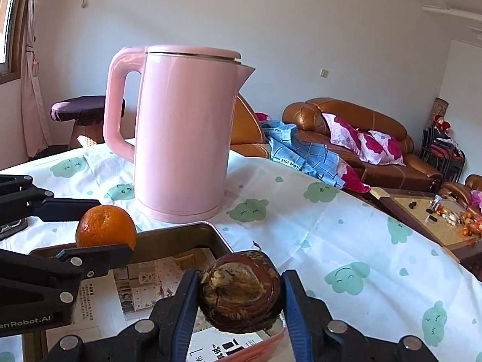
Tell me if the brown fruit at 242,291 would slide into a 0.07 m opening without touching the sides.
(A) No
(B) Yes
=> B
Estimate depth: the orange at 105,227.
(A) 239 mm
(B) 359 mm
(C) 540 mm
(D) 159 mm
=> D
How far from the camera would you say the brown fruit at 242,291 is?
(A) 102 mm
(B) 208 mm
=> A
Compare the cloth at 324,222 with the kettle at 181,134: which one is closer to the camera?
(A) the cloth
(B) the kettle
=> B
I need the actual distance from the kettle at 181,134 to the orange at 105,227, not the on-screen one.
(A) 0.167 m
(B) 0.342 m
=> A
